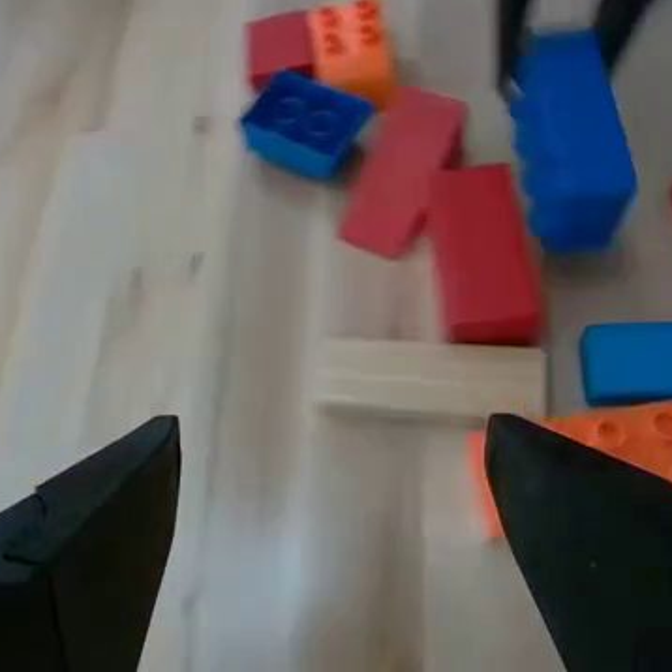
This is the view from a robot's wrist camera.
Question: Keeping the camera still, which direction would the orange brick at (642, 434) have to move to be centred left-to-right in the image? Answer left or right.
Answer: left

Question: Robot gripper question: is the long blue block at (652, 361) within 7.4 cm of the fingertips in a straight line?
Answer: No.

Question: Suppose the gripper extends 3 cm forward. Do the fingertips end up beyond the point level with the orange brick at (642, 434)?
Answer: No.

